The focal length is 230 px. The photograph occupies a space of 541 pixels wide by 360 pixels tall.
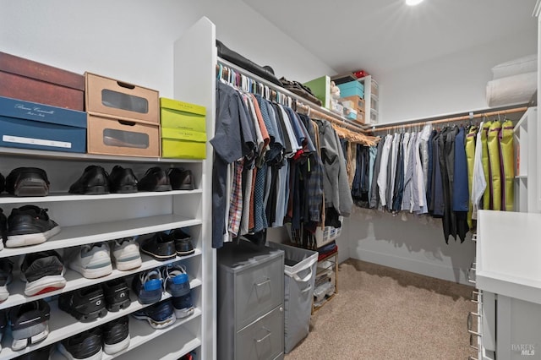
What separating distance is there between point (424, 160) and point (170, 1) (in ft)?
8.03

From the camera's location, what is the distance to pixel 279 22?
6.72ft

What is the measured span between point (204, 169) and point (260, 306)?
852 mm

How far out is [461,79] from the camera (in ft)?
8.13

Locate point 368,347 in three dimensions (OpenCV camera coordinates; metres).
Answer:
(0.67, 1.16, 1.61)

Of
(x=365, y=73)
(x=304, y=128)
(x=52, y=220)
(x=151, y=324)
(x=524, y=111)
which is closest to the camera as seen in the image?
(x=52, y=220)

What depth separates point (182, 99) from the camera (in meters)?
1.37

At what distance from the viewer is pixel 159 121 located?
107 cm

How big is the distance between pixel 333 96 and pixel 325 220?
127 cm

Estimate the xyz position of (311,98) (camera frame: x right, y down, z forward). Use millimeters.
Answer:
(336, -668, 1910)

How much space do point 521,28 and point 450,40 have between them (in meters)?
0.51

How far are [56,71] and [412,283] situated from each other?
10.7ft

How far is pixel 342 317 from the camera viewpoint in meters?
1.95

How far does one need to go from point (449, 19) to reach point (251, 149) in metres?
2.14

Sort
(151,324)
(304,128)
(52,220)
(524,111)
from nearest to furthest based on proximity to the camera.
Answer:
(52,220) < (151,324) < (304,128) < (524,111)

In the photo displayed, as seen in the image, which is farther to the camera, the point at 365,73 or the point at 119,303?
the point at 365,73

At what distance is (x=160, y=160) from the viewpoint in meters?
1.08

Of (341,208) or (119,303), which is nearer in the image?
(119,303)

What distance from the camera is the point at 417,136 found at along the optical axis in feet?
7.79

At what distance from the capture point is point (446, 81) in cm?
256

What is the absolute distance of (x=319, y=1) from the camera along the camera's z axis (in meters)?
1.77

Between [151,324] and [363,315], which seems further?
[363,315]

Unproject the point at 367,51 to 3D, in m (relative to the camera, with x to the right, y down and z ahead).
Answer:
(1.03, -1.36, 2.48)
